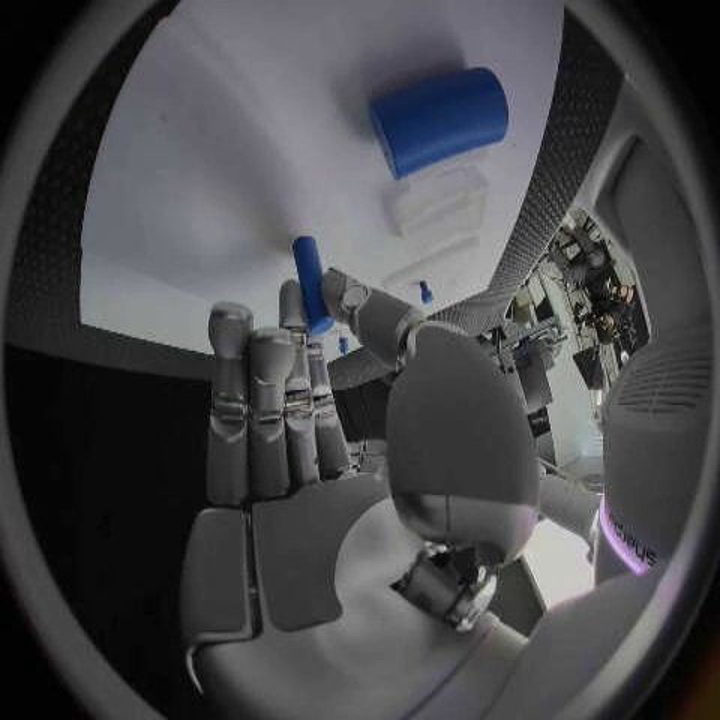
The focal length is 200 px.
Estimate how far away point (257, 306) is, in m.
0.177
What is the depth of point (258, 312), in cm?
18.7
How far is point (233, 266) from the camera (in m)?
0.126
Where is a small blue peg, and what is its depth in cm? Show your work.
Pixel: (311, 284)
Edges: (300, 236), (322, 332)
Apparent size = √((322 - 300)² + (332 - 236)²) = 98 px
Actual size ≈ 5.6 cm
Depth = focal length × actual size / apparent size = 200 × 5.6 / 98 = 11.4 cm
